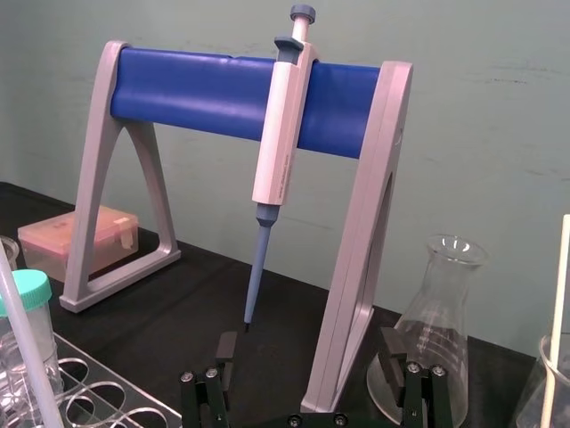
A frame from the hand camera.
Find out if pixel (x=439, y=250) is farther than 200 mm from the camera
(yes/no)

yes

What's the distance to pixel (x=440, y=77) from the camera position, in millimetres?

It's roughly 557 mm from the lens.

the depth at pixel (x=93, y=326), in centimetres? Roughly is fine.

Pixel (x=93, y=326) sits about 36 cm away.

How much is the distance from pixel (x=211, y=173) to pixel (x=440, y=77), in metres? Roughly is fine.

roughly 0.51 m

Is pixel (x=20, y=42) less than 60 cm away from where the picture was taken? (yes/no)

no

